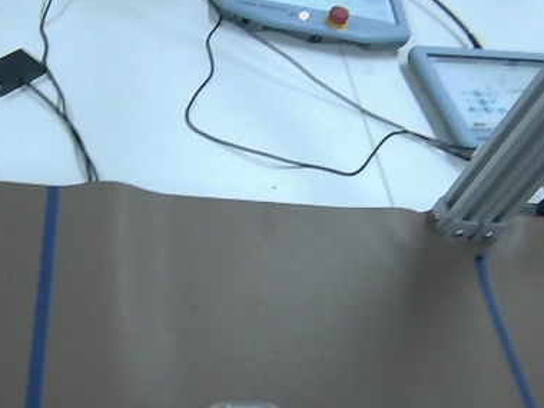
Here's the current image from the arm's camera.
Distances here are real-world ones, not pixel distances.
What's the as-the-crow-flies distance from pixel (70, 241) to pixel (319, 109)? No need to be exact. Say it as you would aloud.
Forty-five centimetres
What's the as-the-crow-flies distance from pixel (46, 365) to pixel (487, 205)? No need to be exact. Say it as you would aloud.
Forty-two centimetres
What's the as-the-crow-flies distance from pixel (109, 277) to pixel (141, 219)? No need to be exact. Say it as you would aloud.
Six centimetres
